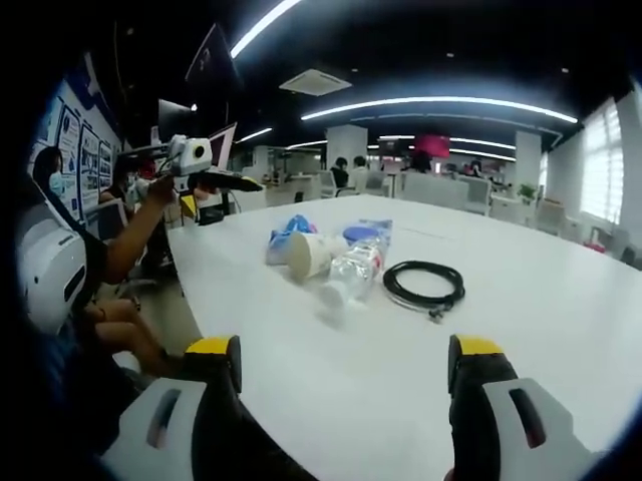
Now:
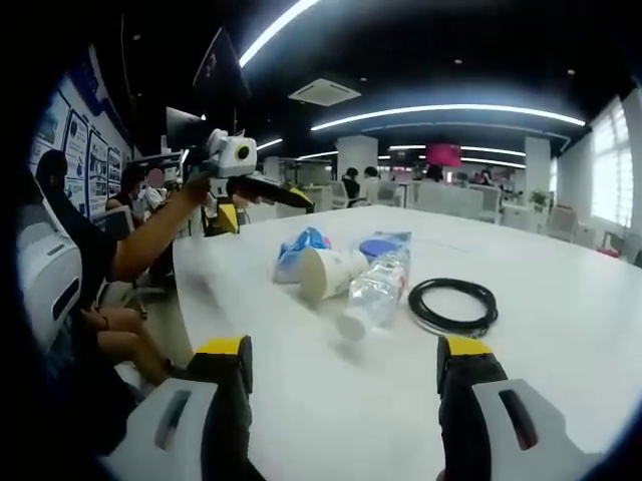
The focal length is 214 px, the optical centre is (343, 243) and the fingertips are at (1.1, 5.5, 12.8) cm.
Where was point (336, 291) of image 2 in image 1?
[319, 269]
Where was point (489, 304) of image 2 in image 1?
[457, 283]
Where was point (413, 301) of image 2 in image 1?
[388, 279]
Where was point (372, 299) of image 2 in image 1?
[349, 275]
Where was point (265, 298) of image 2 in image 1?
[257, 278]
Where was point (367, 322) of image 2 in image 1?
[345, 295]
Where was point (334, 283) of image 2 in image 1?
[318, 262]
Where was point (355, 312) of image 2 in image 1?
[334, 285]
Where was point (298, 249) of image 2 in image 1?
[287, 233]
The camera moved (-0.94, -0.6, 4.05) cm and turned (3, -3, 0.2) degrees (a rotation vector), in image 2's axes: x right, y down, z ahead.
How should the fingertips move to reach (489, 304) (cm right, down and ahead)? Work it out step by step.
Same point in image 1: (457, 283)
Lens distortion: too large to triangulate
Estimated depth ≈ 23.3 cm
Right of the camera ≈ 19.9 cm
Down from the camera ≈ 8.2 cm
From the fingertips = (right, down, depth) - fingertips = (19.9, 8.2, 23.3) - (1.1, 5.5, 12.8) = (18.8, 2.7, 10.5) cm
Between the fingers? no
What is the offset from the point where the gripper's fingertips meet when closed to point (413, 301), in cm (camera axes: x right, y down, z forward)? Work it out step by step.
Same point in image 1: (388, 279)
Lens distortion: too large to triangulate
Estimated depth ≈ 26.6 cm
Right of the camera ≈ 9.4 cm
Down from the camera ≈ 7.6 cm
From the fingertips = (right, down, depth) - fingertips = (9.4, 7.6, 26.6) - (1.1, 5.5, 12.8) = (8.3, 2.1, 13.8) cm
Between the fingers? no
